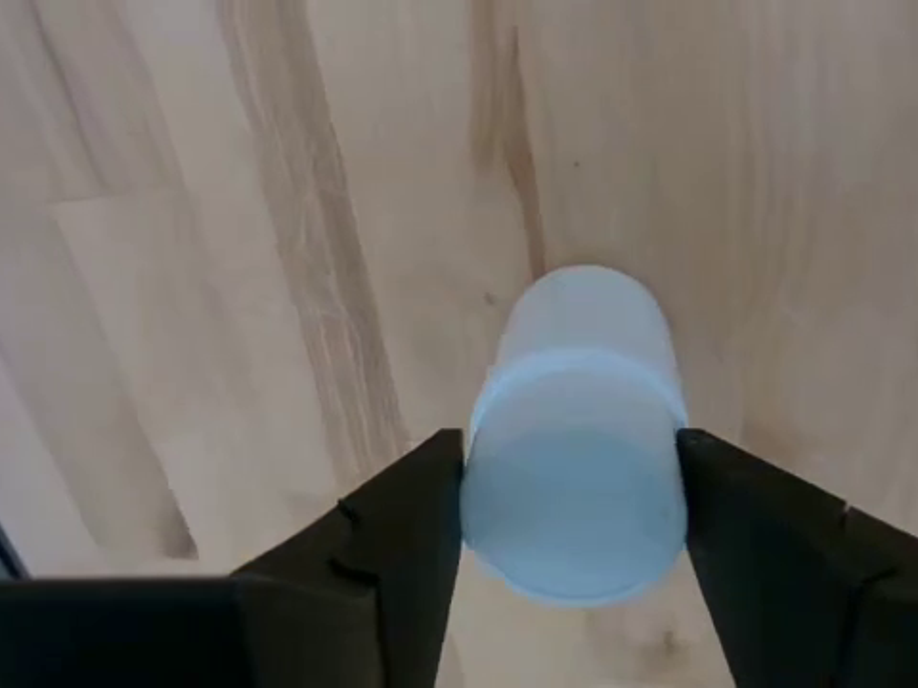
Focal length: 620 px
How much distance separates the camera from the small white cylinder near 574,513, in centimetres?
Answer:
9.0
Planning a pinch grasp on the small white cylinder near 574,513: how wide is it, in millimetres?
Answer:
30
